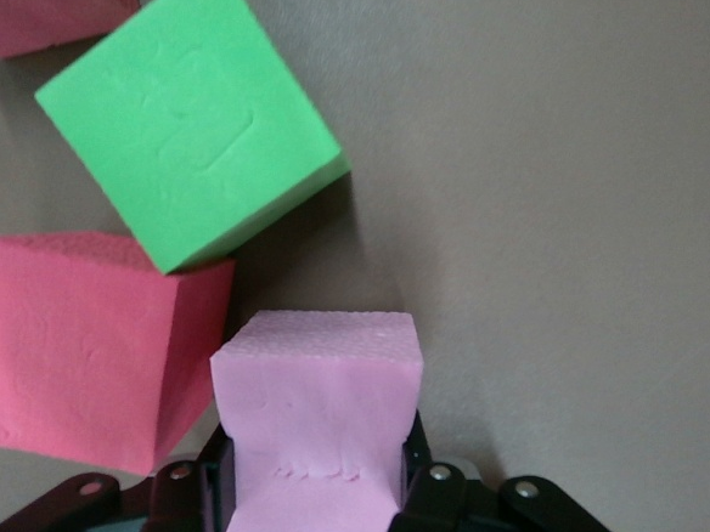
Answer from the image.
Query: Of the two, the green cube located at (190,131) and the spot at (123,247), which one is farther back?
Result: The spot at (123,247).
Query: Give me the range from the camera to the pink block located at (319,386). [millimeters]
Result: 129 mm.
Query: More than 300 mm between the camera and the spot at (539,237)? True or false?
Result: False.
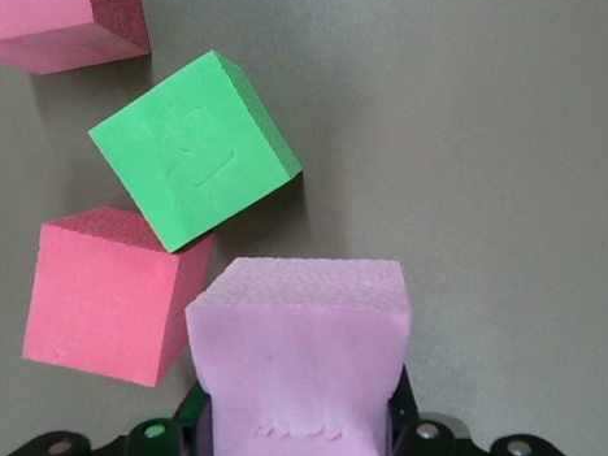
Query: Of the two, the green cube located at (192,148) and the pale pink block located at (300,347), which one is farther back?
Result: The green cube.
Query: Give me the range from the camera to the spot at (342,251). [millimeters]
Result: 271 mm.
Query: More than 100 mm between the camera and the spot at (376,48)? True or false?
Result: True.
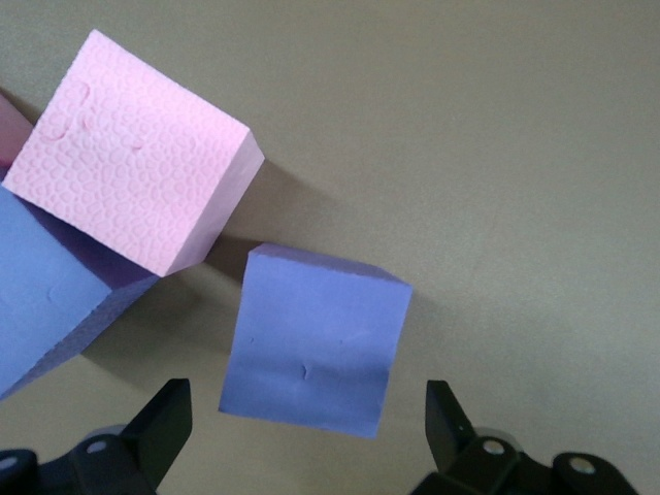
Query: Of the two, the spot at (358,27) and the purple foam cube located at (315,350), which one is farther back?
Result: The spot at (358,27).
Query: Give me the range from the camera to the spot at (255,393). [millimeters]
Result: 131 mm.
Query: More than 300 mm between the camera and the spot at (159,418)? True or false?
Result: False.
